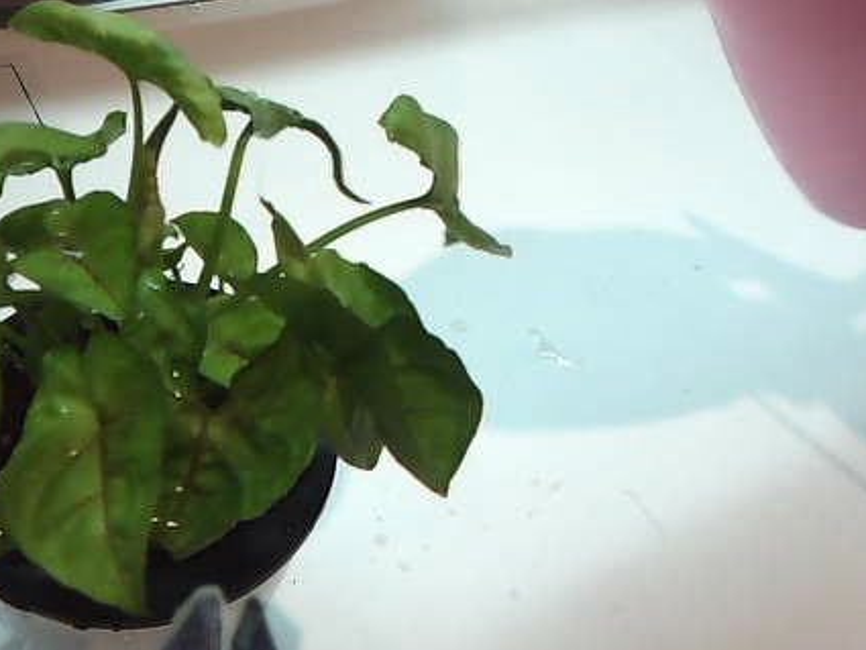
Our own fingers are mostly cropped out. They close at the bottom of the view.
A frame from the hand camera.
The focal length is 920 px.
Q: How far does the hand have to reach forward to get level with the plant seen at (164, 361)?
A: 120 millimetres
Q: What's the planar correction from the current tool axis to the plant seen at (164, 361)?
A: 30 millimetres left and 51 millimetres down
